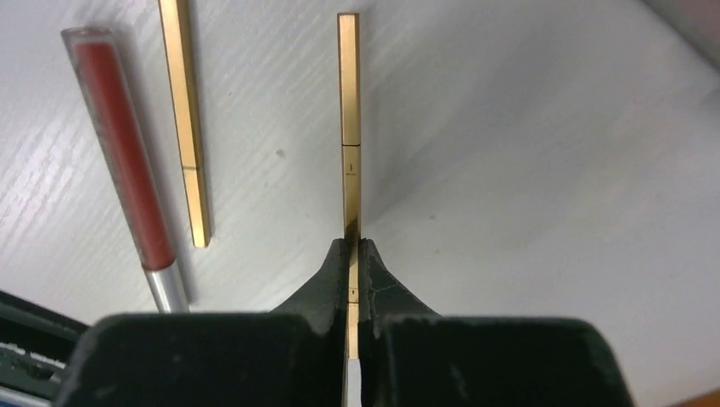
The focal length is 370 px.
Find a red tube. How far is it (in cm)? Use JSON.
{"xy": [88, 41], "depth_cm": 10.7}
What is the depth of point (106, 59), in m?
0.111
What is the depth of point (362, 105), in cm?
13.0
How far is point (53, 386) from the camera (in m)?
0.222
